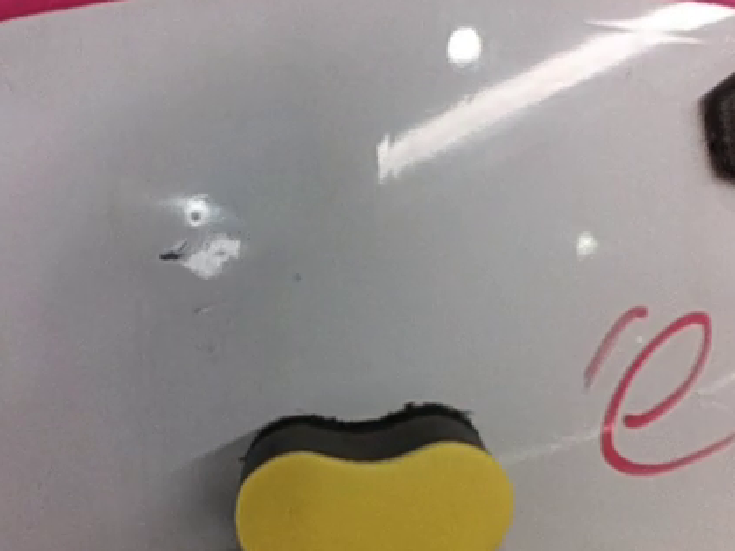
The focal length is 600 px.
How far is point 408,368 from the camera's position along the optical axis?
9.3 cm

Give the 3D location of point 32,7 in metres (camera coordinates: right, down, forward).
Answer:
(-0.054, -0.043, 0.079)

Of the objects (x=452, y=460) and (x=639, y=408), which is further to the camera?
(x=639, y=408)

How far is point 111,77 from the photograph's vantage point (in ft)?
0.27

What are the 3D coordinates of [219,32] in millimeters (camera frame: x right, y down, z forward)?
(-22, -36, 83)

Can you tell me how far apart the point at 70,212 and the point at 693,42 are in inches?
4.21

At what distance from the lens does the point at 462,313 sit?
92 mm

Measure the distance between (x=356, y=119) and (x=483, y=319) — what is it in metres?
0.04

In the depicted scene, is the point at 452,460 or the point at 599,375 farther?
the point at 599,375

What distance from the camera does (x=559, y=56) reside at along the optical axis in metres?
0.09

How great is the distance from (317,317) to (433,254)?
2.0 centimetres

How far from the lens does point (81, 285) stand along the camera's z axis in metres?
0.08

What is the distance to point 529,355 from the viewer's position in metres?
0.10

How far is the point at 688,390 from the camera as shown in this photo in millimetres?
99

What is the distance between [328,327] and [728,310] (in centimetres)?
7.3

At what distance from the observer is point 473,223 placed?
90mm

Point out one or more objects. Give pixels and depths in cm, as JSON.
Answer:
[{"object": "eraser", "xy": [371, 523], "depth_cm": 7.6}]
